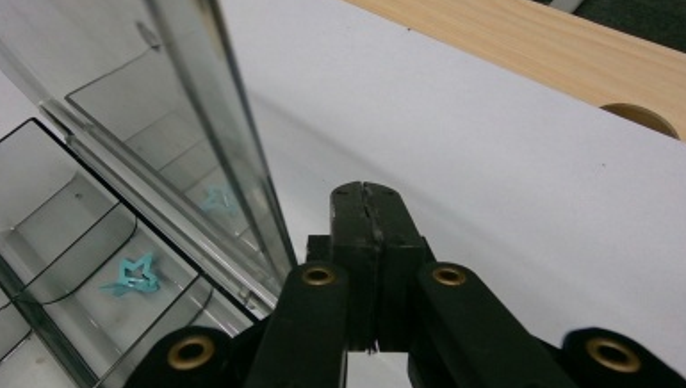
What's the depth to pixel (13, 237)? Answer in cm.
20.2 cm

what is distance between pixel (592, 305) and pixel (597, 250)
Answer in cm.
2.6 cm

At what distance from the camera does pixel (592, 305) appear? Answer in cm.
16.9 cm

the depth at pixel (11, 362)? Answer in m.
0.170 m

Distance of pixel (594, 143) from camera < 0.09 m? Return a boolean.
false

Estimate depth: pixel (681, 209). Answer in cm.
18.6 cm

